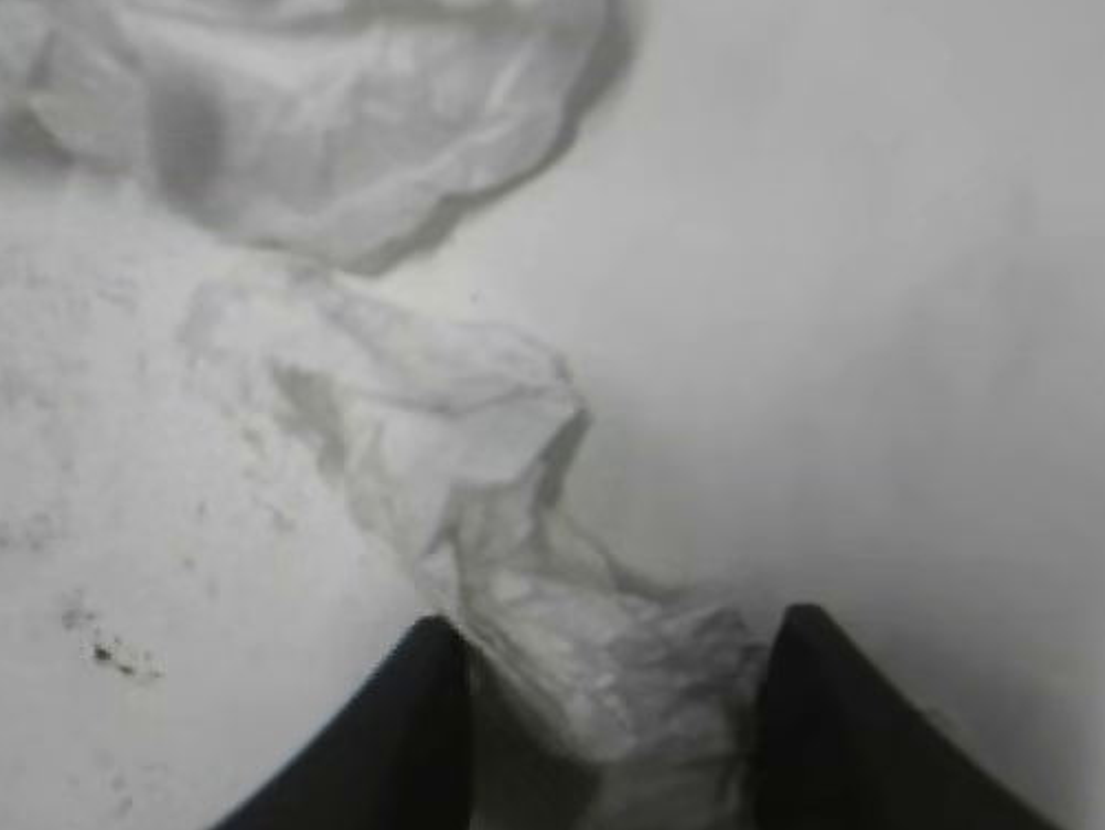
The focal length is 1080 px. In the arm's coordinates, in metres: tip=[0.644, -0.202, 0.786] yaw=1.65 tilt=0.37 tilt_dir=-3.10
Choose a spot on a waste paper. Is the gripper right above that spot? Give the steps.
Waste paper: at (583, 652)
Spot straight below the gripper: (620, 705)
Offset right in the image ~ -0.004 m
Offset up in the image ~ 0.007 m
Image right, in the arm's axes = (cos(yaw), sin(yaw)) = (cos(1.65), sin(1.65)) = (-0.079, 0.997)
Image up, in the arm's axes = (-sin(yaw), cos(yaw)) = (-0.997, -0.079)
Move = offset right * image right + offset up * image up = -0.004 * (-0.079, 0.997) + 0.007 * (-0.997, -0.079) = (-0.007, -0.005) m
Goal = tip + move = (0.644, -0.202) + (-0.007, -0.005) = (0.637, -0.207) m
Length of the move = sqrt((-0.007)**2 + (-0.005)**2) = 0.009 m
Lined up (within 0.02 m)? 0.009 < 0.02, so yes
